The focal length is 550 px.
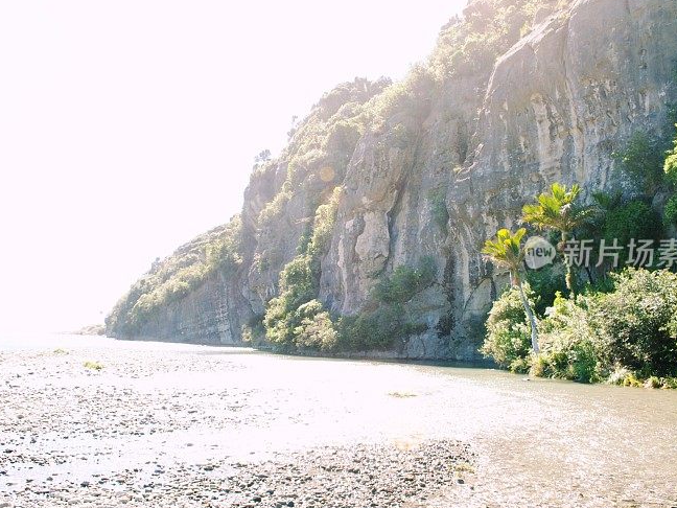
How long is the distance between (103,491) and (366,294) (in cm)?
5578

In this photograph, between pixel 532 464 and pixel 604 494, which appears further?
pixel 532 464

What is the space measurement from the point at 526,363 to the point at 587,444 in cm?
2224

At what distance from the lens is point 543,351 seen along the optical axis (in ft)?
105

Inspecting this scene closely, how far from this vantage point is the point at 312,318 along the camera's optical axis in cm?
6978

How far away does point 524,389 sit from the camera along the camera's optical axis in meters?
24.8

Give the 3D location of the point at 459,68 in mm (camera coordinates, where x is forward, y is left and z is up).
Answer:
(60952, -13296, 20418)

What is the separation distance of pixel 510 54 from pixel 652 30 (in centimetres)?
1363

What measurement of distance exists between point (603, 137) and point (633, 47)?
6.18 metres

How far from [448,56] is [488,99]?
14.2m

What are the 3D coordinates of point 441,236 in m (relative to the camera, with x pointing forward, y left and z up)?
(57.12, -10.61, 1.78)

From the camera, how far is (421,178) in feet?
203

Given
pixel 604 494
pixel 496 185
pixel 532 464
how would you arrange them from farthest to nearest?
pixel 496 185 > pixel 532 464 > pixel 604 494

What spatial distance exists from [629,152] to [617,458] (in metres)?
29.8

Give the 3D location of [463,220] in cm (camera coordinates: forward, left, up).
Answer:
(5177, -1167, 317)

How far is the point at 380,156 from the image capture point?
65144 mm

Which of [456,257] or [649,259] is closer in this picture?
[649,259]

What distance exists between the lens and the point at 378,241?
6537 centimetres

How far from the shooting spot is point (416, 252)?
6009cm

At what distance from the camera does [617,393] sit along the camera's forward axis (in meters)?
22.2

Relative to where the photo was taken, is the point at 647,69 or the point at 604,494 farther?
the point at 647,69

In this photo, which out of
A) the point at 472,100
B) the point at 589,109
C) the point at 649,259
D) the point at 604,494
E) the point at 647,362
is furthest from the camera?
the point at 472,100

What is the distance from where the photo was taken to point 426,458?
11.7 metres
